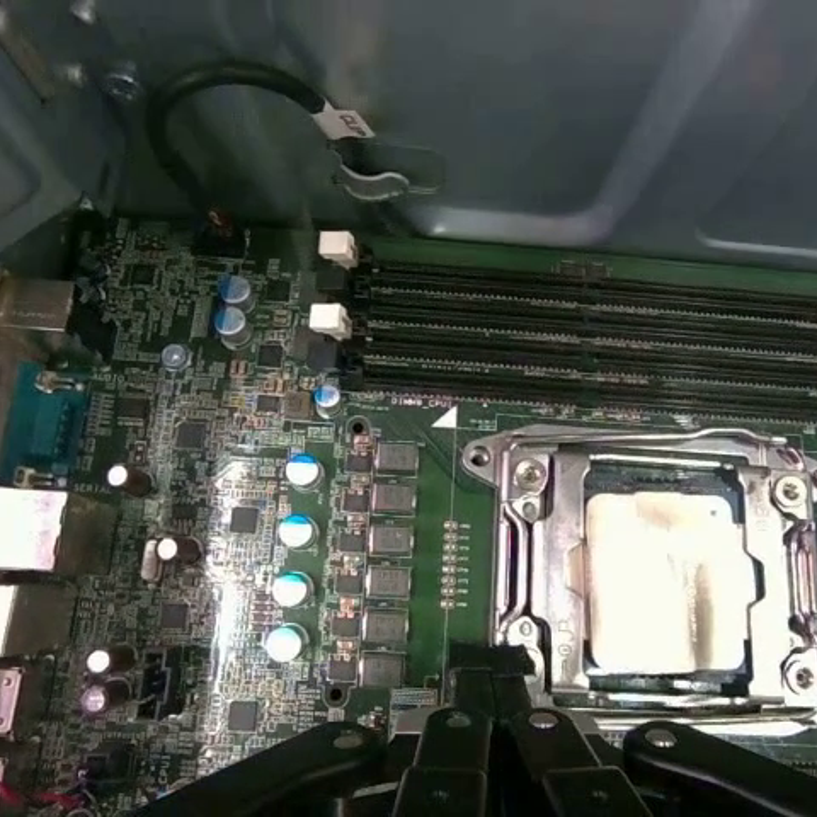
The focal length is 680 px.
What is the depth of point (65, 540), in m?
0.144
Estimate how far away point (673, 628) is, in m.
0.166
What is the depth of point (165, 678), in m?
0.156
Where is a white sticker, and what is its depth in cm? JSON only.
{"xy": [337, 123], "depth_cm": 15.4}
